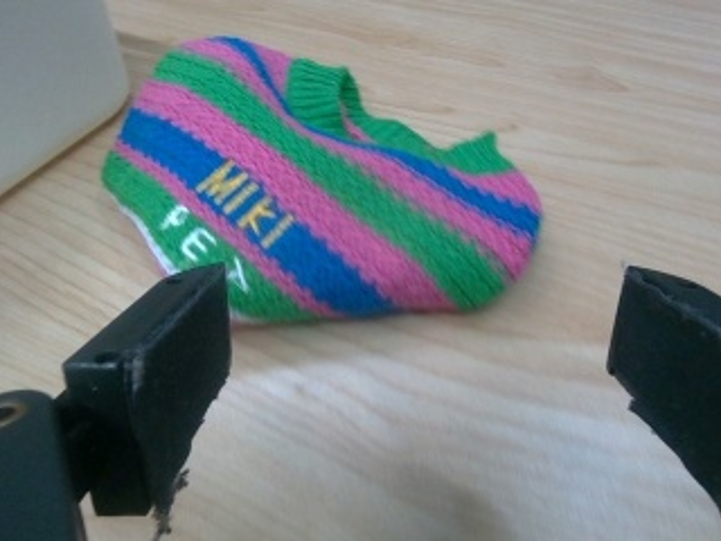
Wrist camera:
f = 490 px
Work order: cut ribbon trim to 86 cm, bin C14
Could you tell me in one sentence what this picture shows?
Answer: A small knitted sweater with pink, green and blue stripes lies on a light wood-grain surface between two black gripper jaws.
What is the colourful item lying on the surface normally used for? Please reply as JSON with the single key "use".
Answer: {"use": "worn to keep the body warm"}
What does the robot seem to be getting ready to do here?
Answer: Pick up a small knitted garment
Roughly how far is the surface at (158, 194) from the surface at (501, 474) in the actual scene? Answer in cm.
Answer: 13.6
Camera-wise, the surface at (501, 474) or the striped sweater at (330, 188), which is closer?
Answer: surface at (501, 474)
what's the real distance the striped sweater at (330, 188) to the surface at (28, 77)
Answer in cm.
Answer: 13.2
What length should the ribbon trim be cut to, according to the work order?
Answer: 86 cm
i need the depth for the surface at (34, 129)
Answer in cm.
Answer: 20.2
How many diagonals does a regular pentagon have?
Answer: A regular pentagon has five diagonals.
